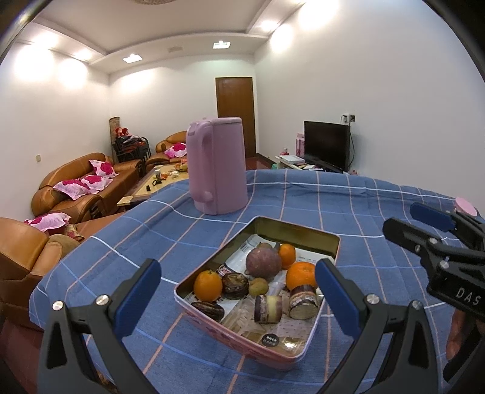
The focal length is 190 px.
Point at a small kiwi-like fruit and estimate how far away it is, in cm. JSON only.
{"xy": [257, 287], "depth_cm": 21.1}
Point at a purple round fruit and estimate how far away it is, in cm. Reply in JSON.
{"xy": [263, 262], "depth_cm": 22.6}
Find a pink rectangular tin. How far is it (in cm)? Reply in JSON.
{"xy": [242, 352], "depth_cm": 14.6}
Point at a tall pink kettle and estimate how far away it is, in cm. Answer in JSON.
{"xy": [215, 165], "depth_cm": 38.3}
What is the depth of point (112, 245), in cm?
28.2
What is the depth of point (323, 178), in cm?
46.4
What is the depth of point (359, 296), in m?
0.065
